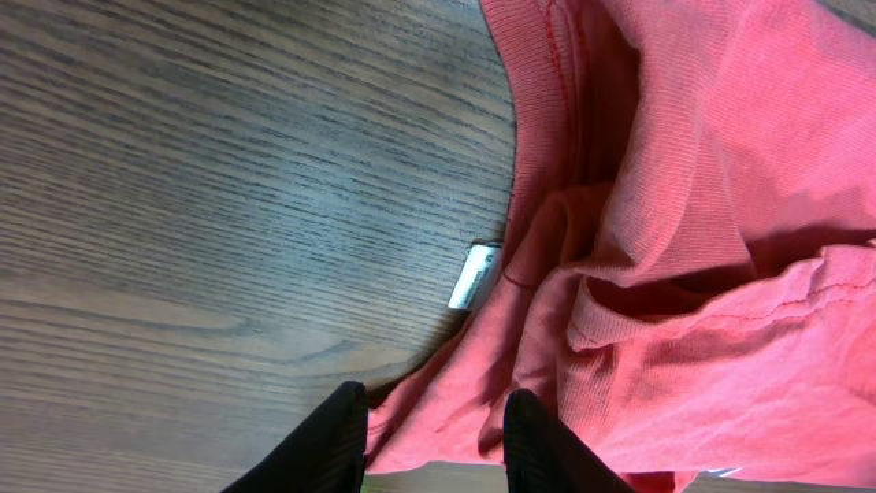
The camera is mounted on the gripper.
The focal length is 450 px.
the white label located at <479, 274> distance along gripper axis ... 7.0 centimetres
